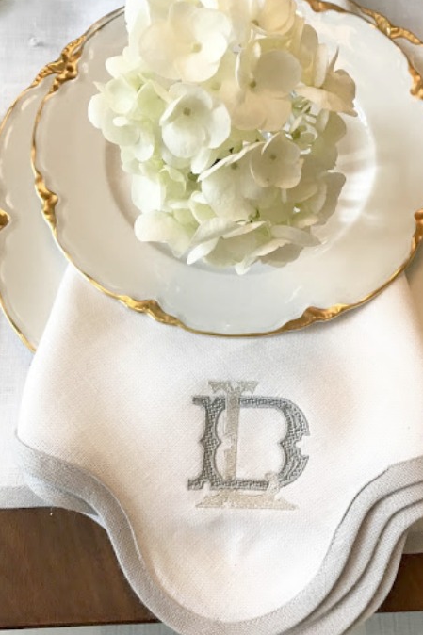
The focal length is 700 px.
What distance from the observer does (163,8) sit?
34cm

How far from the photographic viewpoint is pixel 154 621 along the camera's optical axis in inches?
16.1

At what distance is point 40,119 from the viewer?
46cm

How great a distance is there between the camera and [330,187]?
37 cm

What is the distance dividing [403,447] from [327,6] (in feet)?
1.02

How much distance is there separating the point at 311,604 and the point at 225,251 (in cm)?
20

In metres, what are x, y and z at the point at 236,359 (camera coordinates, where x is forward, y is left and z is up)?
(0.42, -0.02, -0.03)

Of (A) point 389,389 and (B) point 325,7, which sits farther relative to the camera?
(B) point 325,7

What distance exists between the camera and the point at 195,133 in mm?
326

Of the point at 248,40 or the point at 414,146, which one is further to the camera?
the point at 414,146

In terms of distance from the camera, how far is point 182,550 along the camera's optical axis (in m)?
0.39

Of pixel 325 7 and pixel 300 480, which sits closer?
pixel 300 480

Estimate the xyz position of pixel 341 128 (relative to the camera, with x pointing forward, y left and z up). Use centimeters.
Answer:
(35, -7, 10)

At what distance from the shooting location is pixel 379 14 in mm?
536

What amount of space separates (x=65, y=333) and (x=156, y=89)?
0.15m

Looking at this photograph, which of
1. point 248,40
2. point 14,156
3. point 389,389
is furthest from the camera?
point 14,156

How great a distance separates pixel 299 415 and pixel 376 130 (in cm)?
20

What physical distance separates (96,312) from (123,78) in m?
0.14

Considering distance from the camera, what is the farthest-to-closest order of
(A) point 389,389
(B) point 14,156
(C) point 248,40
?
(B) point 14,156 > (A) point 389,389 > (C) point 248,40

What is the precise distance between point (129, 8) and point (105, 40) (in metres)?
0.14

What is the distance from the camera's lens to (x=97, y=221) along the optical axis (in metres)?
0.44

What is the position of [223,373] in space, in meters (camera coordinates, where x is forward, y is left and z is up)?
(0.42, -0.01, -0.03)

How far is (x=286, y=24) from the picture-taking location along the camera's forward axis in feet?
1.11
